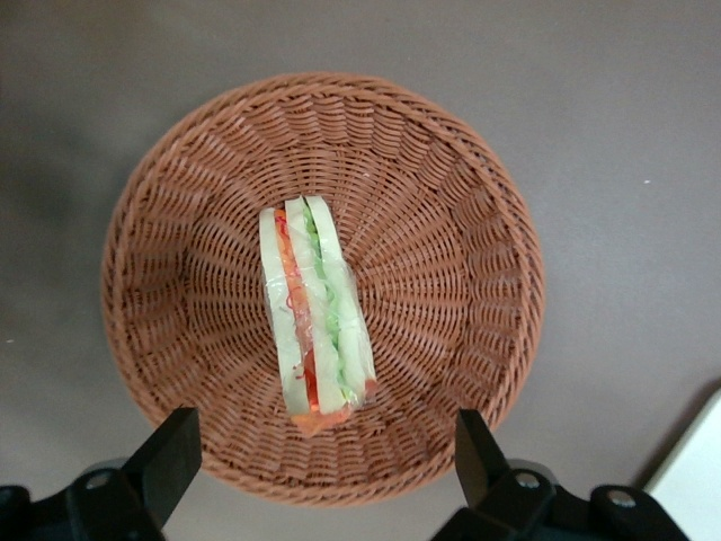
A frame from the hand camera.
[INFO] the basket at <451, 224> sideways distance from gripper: Right: 8 centimetres
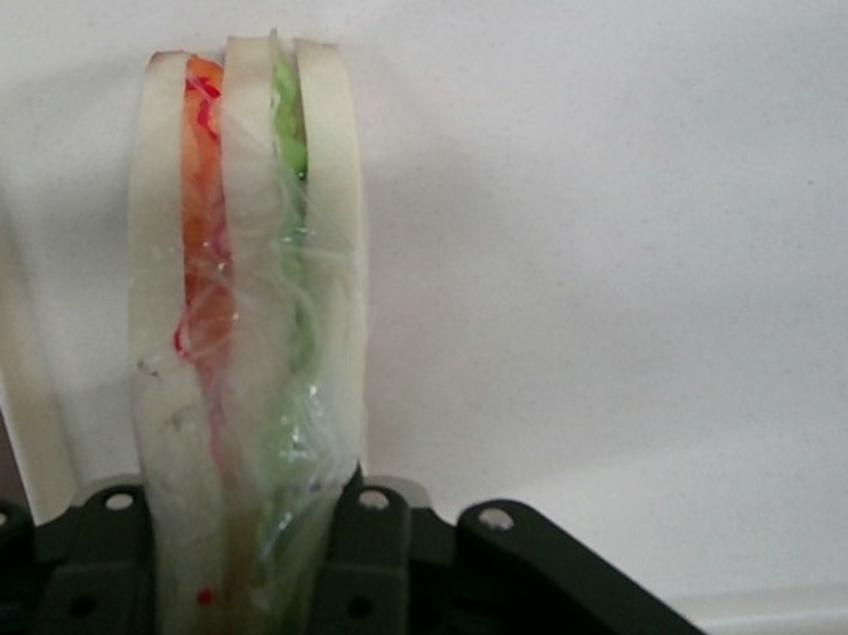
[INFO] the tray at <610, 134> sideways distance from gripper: Right: 9 centimetres
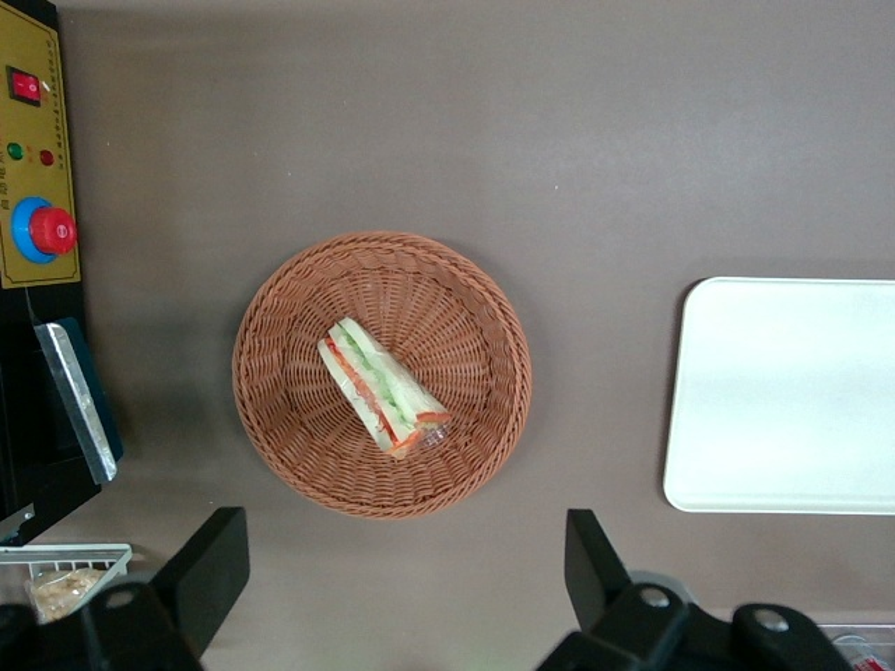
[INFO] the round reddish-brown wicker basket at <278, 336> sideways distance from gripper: Left: 16 centimetres
